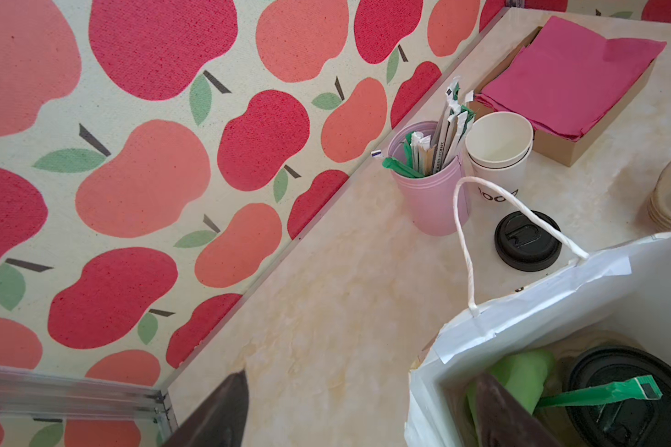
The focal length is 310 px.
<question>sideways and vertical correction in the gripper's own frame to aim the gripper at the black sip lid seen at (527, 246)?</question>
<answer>24.7 cm right / 15.4 cm down</answer>
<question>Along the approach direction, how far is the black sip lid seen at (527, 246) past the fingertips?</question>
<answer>31.1 cm</answer>
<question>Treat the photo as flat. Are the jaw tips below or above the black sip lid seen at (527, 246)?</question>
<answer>below</answer>
